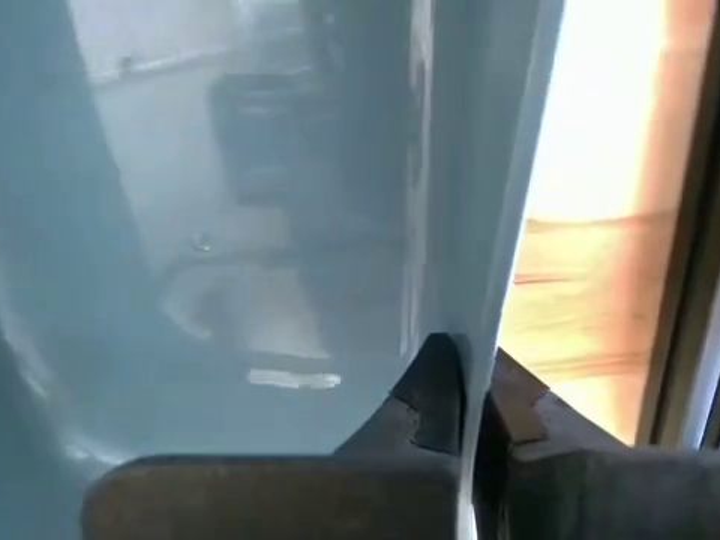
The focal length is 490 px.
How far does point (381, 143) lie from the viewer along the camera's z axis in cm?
11.7

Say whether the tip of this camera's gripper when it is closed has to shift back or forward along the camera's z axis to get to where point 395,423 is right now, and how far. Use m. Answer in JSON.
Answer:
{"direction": "back", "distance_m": 0.042}

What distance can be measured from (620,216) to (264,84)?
9.3 centimetres

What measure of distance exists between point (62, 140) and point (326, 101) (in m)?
0.063

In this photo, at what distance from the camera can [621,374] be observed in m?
0.145

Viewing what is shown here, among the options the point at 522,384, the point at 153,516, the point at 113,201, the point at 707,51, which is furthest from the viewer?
the point at 113,201

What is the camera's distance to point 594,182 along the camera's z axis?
0.116m

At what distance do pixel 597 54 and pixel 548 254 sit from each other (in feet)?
0.162

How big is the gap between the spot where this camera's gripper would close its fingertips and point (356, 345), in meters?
0.045

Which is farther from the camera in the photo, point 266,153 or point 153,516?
point 266,153

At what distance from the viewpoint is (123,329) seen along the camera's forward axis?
14.8 cm

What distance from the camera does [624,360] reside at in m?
0.142

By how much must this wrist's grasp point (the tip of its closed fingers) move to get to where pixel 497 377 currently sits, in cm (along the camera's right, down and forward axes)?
(0.3, -0.2, -2.9)

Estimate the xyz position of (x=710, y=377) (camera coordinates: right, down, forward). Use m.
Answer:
(0.106, 0.033, 0.137)

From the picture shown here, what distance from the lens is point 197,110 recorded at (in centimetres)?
11.4

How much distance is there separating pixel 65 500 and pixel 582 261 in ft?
0.602

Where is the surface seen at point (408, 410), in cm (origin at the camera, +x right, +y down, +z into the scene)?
(0.7, 2.0, 6.9)

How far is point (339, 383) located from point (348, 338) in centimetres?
1.8

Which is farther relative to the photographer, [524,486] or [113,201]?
[113,201]

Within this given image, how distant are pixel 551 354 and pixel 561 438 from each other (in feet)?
0.292

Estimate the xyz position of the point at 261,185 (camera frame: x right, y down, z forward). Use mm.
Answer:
(-24, -21, 123)

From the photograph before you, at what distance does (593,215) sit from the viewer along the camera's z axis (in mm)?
120

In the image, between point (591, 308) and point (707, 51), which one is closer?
point (707, 51)

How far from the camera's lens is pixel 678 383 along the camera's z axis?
0.142 m

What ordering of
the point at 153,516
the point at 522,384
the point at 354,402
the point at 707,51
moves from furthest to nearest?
the point at 354,402 > the point at 707,51 > the point at 522,384 > the point at 153,516

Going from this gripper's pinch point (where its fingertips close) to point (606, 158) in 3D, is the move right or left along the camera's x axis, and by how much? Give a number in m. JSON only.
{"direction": "right", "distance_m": 0.040}

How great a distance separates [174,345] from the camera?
150 mm
